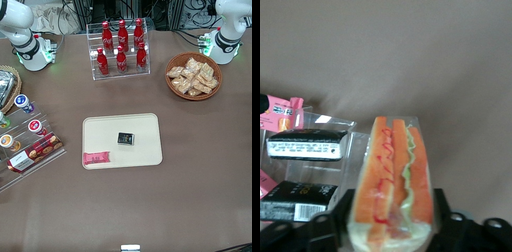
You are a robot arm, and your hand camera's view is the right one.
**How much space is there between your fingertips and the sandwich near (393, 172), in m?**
roughly 0.024 meters

